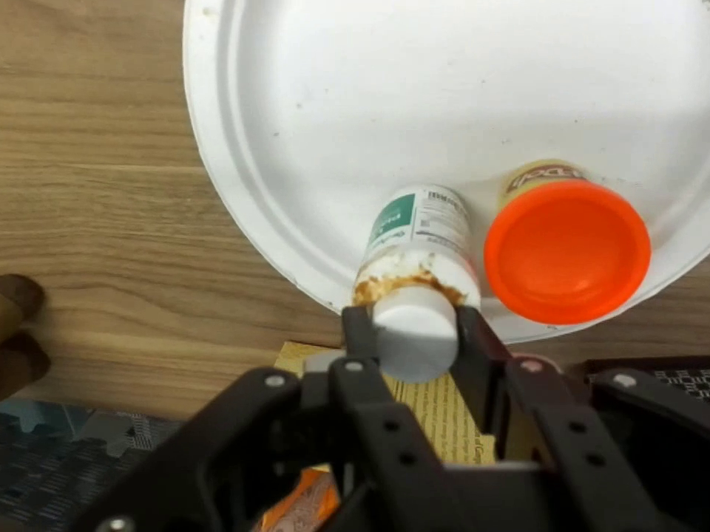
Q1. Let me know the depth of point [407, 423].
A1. approx. 9.9 centimeters

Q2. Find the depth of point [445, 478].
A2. approx. 8.5 centimeters

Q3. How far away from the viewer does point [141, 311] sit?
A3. approx. 30.6 centimeters

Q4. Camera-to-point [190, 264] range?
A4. approx. 28.4 centimeters

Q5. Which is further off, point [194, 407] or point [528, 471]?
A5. point [194, 407]

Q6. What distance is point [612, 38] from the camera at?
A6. approx. 19.9 centimeters

